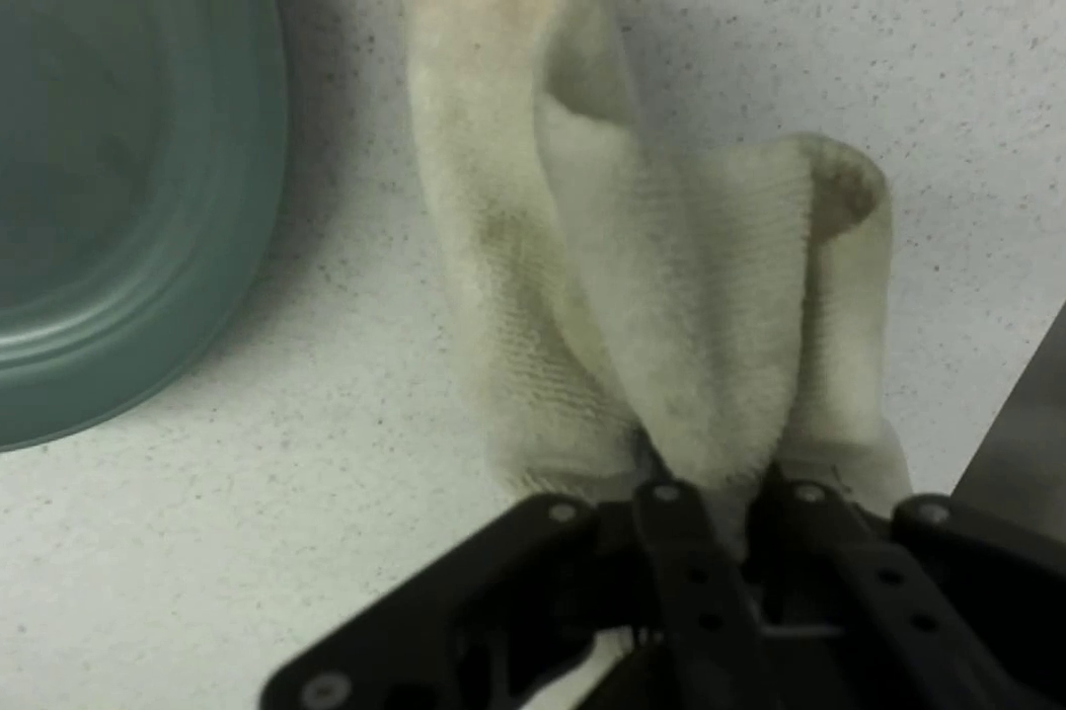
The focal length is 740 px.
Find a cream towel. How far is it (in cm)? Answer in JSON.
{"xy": [669, 274], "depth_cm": 13.2}
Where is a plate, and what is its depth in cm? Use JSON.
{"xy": [97, 117], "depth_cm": 21.0}
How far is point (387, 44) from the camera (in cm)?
21.2
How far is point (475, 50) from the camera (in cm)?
14.9
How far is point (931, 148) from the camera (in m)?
0.251
